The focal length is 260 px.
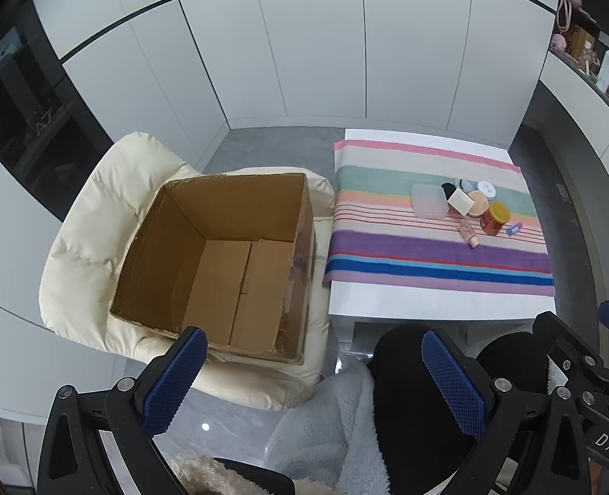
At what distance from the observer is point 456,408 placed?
6.7 cm

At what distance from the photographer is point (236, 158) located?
1.41 m

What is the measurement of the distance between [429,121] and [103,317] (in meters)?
1.59

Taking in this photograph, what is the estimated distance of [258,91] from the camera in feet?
4.17

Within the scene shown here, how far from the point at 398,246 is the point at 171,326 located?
1.705 ft

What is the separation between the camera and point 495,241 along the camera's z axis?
0.47 meters

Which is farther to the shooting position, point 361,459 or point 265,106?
point 265,106

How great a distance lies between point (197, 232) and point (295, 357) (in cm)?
38.3

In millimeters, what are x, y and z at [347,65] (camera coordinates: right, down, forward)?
(203, -904, 1025)

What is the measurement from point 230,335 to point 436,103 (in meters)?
1.38

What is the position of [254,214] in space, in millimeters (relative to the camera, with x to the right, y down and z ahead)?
(-100, -66, 507)

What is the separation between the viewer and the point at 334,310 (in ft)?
1.52

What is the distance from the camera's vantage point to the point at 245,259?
58.3 centimetres

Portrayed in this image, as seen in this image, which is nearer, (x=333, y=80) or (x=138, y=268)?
(x=138, y=268)

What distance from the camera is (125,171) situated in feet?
1.56

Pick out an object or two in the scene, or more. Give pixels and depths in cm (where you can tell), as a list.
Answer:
- empty cardboard box (220,262): 58.9 cm
- cream cushion (87,241)
- pale fleece (337,433): 30.5 cm

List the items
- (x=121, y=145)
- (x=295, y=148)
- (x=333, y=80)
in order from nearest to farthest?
(x=121, y=145) < (x=333, y=80) < (x=295, y=148)

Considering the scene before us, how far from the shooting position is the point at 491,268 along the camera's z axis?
1.456ft
